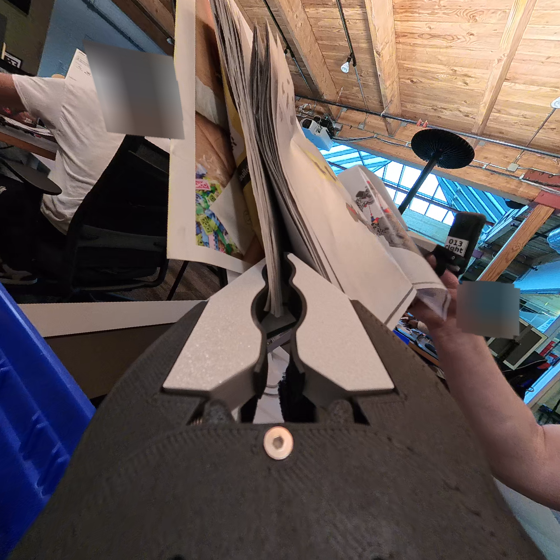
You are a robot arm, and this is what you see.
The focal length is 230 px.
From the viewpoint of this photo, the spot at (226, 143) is 0.144 metres away.
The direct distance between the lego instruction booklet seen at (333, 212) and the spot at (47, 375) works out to 0.223 metres.
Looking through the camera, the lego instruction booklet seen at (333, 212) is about 0.206 metres away.
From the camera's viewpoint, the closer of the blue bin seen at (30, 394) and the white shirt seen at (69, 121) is the blue bin.
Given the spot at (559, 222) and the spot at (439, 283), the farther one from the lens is the spot at (559, 222).
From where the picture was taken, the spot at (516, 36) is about 2.015 metres away.
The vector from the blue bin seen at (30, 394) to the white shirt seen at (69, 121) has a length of 1.122 metres.
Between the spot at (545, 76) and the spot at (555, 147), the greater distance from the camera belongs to the spot at (555, 147).
